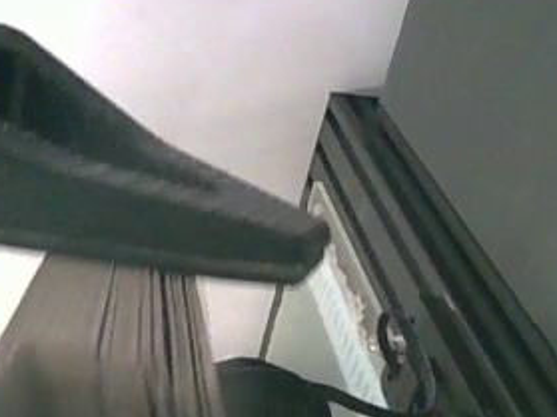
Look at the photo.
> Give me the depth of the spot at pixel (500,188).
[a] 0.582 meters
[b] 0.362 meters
b
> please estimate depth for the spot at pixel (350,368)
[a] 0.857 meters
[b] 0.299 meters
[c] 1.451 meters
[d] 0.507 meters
d
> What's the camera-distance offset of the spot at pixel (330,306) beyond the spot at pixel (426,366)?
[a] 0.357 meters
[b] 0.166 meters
b
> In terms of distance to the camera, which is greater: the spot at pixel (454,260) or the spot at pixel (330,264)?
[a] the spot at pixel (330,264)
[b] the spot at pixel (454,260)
a
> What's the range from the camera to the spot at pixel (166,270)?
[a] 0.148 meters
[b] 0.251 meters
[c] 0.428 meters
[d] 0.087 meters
d
